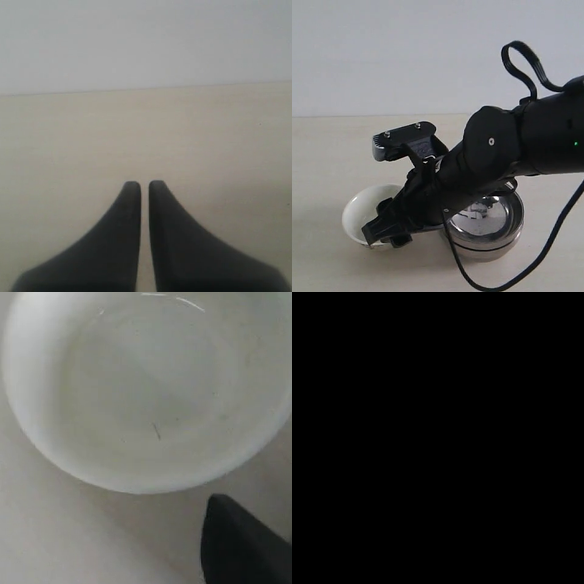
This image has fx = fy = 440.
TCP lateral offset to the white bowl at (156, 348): Right: 3 centimeters.
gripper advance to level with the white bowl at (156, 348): 13 centimeters.
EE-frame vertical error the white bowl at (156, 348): Up: 2 centimeters.
